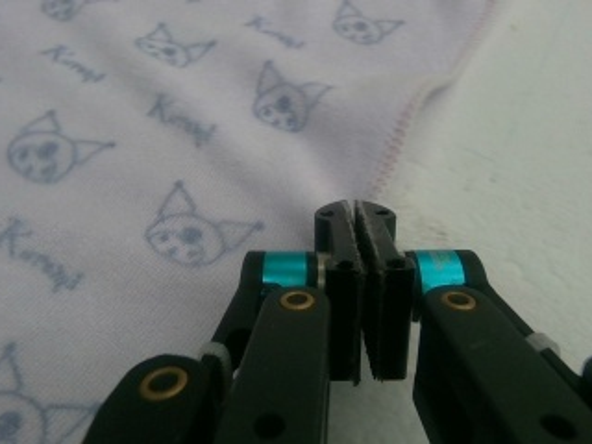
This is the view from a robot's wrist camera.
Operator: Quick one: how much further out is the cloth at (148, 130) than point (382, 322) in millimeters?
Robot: ~59mm
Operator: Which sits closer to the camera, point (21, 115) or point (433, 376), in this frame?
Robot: Point (433, 376)
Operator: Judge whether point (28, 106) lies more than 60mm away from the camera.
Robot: Yes
